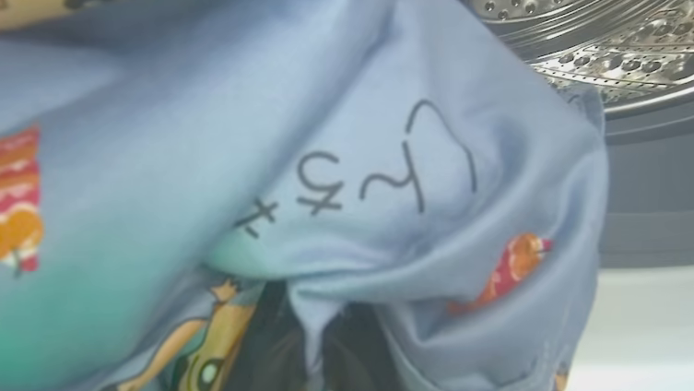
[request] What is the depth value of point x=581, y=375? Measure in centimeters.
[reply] 18.4 centimeters
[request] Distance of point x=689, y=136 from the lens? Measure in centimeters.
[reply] 15.4 centimeters
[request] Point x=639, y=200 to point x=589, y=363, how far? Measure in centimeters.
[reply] 7.7 centimeters
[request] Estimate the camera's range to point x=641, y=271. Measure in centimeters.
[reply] 14.6 centimeters
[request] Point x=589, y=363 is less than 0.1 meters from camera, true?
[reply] no
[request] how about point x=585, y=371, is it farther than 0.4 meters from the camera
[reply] no
